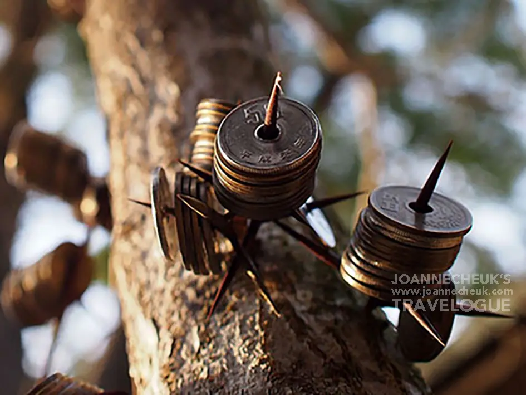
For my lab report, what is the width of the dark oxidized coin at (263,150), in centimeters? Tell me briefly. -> It's about 2 centimetres across.
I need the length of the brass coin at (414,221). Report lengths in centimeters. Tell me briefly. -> It measures roughly 2 centimetres.
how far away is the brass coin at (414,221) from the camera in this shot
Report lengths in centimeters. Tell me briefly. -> It's roughly 19 centimetres from the lens.
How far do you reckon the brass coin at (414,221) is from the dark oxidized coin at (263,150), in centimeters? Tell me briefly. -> It comes to 3 centimetres.
